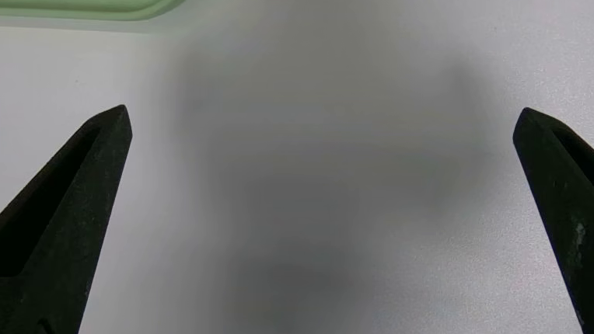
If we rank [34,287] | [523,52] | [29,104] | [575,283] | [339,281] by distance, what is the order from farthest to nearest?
1. [29,104]
2. [339,281]
3. [523,52]
4. [575,283]
5. [34,287]

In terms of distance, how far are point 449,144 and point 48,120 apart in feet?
0.551

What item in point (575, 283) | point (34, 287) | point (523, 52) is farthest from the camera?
point (523, 52)

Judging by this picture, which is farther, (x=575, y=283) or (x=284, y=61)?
(x=284, y=61)

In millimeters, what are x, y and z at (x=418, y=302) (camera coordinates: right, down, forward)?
(44, 49, 188)

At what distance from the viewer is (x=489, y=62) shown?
0.173 m

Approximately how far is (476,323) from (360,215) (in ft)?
0.182

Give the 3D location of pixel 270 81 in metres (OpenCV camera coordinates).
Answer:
(-0.010, -0.033, 0.192)

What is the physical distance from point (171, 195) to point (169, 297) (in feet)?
0.143

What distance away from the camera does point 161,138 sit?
205 millimetres

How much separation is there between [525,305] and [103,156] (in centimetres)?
15.1

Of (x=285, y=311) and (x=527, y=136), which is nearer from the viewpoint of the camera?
(x=527, y=136)

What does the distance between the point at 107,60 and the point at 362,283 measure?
0.450ft

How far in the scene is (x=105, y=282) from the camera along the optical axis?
0.720 ft

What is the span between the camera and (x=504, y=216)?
0.582 ft

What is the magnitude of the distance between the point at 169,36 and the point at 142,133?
0.042m

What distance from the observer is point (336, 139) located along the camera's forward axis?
0.188m

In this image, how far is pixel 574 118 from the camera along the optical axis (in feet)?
0.553

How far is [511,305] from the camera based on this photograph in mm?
180

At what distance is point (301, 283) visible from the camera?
198mm

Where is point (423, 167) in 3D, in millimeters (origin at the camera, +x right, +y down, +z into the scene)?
(45, 0, 182)

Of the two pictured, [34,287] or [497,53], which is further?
[497,53]

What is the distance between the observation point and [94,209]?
9.6cm
